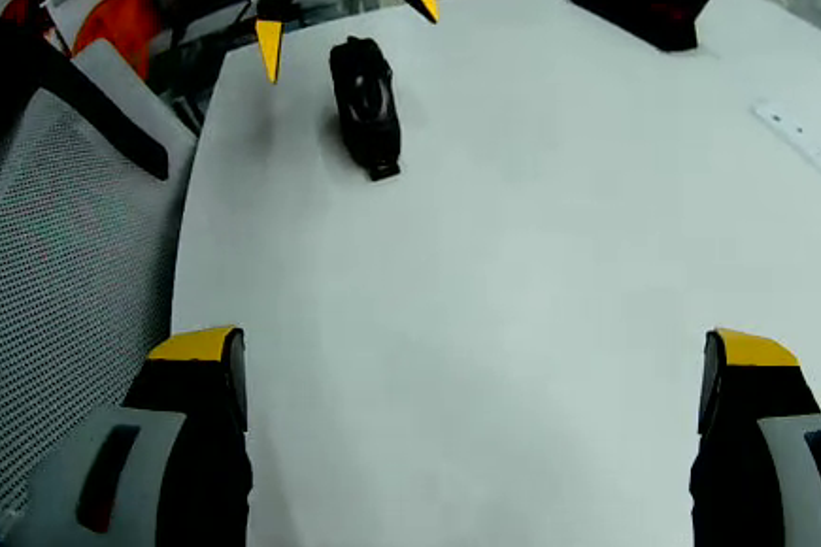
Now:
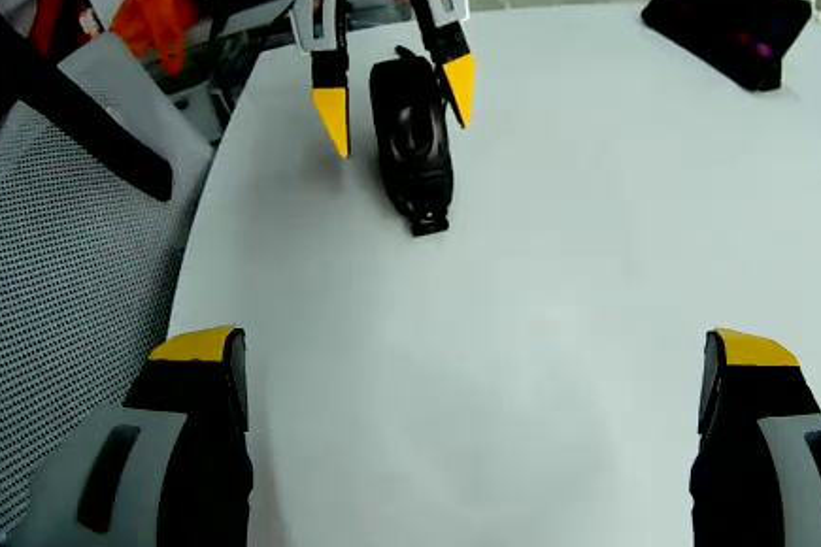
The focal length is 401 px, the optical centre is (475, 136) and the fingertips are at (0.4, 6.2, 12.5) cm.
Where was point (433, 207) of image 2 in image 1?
[386, 156]
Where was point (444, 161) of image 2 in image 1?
[392, 116]
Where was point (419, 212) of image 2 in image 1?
[375, 161]
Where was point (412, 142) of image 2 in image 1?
[366, 103]
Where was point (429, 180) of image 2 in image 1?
[384, 136]
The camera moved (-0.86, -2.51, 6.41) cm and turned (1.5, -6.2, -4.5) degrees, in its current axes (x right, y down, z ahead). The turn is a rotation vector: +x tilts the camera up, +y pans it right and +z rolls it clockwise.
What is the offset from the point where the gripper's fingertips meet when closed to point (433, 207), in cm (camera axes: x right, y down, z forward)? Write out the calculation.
Match in image 1: (386, 156)
Lens distortion: small
Without the rotation = (386, 156) rotated by (-1.5, 6.2, 4.5) degrees = (429, 161)
Parallax in y = 161 - 207 = -46 px
Pixels from centre = 161 - 136 = 25 px
Depth = (focal length * move down - pixels from centre * move ahead) / parallax = (401 * (-2.51) - 25 * 6.41) / (-46) = (-1006.51 - 160.25) / (-46) = -1166.76 / (-46) = 25.4 cm
Right of the camera = (x - centre x) * depth / focal length = (433 - 475) * 25.4 / 401 = -2.7 cm
Down from the camera = (y - centre y) * depth / focal length = (207 - 136) * 25.4 / 401 = 4.5 cm
From the fingertips = (right, down, depth) - fingertips = (-2.7, 4.5, 25.4) - (0.4, 6.2, 12.5) = (-3.1, -1.7, 12.9) cm
Would the fingertips close on that exact spot? no
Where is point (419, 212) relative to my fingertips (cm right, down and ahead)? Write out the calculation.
Match in image 1: (375, 161)
Lens distortion: small
Without the rotation = (375, 161) rotated by (-1.5, 6.2, 4.5) degrees = (418, 165)
Parallax in y = 165 - 212 = -47 px
Pixels from centre = 165 - 136 = 29 px
Depth = (focal length * move down - pixels from centre * move ahead) / parallax = (401 * (-2.51) - 29 * 6.41) / (-47) = (-1006.51 - 185.89) / (-47) = -1192.4 / (-47) = 25.4 cm
Right of the camera = (x - centre x) * depth / focal length = (419 - 475) * 25.4 / 401 = -3.5 cm
Down from the camera = (y - centre y) * depth / focal length = (212 - 136) * 25.4 / 401 = 4.8 cm
From the fingertips = (right, down, depth) - fingertips = (-3.5, 4.8, 25.4) - (0.4, 6.2, 12.5) = (-3.9, -1.4, 12.9) cm
Would the fingertips close on that exact spot? no
